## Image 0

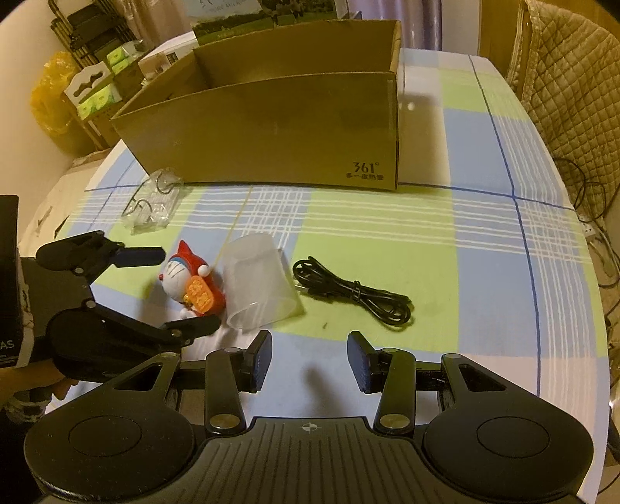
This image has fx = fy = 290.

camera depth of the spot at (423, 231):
0.252 m
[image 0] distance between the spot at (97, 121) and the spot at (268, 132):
1.335 m
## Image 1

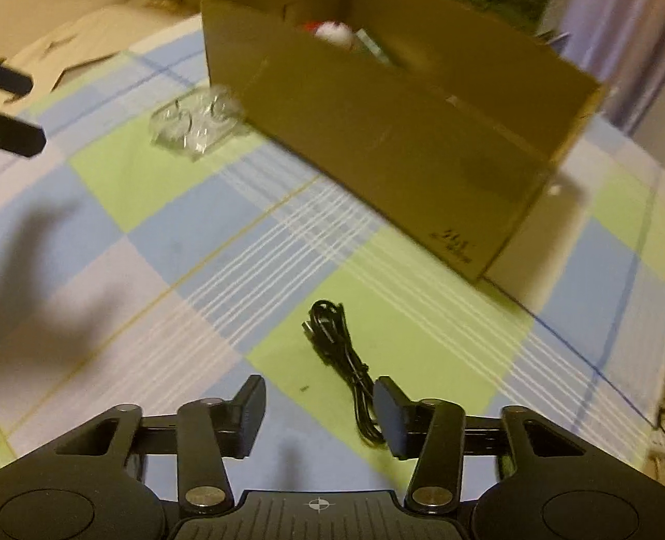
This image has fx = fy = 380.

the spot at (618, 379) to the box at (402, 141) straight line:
0.268 m
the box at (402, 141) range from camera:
0.252 m
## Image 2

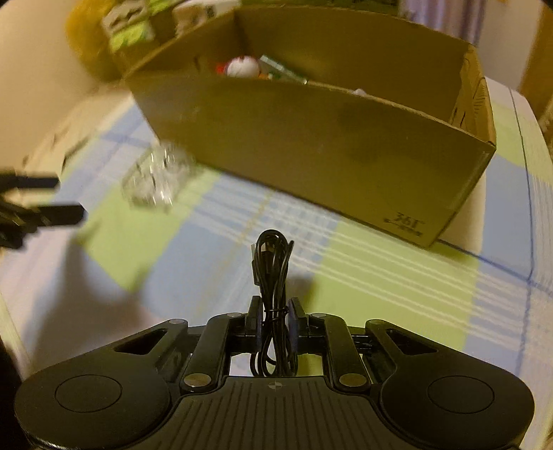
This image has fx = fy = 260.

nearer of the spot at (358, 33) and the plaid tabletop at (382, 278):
the plaid tabletop at (382, 278)
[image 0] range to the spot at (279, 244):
0.276 m
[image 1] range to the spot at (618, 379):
0.259 m
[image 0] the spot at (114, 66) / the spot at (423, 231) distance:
1.697 m
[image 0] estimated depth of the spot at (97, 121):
0.973 m
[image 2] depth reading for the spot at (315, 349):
0.086 m
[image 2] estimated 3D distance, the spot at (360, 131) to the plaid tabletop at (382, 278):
0.124 m
